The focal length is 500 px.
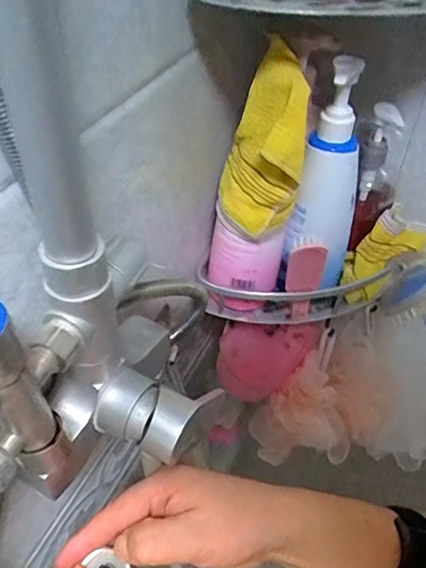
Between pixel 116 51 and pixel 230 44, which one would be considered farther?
pixel 230 44

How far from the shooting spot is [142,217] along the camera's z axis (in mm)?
387

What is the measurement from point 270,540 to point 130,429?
0.11 meters

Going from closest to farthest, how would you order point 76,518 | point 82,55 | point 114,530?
point 82,55, point 114,530, point 76,518

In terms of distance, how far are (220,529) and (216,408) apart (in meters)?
0.38

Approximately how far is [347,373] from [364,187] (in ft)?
0.67

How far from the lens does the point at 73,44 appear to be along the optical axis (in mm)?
264

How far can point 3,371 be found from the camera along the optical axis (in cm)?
20.8

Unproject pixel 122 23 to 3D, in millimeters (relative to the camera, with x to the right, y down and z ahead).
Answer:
(-51, -148, 291)

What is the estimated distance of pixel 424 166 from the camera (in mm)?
490

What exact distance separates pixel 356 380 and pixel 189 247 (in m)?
0.24

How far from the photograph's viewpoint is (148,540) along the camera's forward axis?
0.28 metres

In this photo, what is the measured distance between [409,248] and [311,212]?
0.12 meters

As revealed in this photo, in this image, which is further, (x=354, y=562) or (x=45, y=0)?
(x=354, y=562)

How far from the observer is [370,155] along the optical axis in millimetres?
463

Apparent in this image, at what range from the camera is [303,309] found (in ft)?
1.70

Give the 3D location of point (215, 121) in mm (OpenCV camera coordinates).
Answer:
(2, -145, 452)

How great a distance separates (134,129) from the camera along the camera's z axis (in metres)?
0.34

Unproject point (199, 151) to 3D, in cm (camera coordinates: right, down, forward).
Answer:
(-1.2, -11.6, 44.5)

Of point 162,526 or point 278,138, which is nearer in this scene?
point 162,526

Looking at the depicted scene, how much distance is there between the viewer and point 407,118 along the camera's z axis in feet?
1.48

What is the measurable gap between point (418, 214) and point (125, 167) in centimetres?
34.0

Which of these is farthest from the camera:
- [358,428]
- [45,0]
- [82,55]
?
[358,428]
